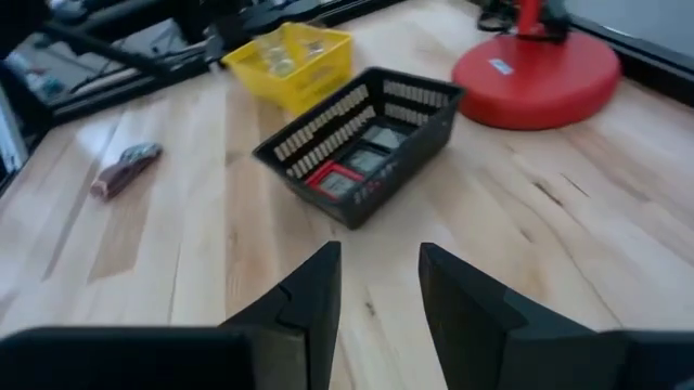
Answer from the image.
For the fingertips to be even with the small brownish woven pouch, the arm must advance 30.1 centimetres.
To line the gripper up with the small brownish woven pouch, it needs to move 27.4 centimetres to the left.
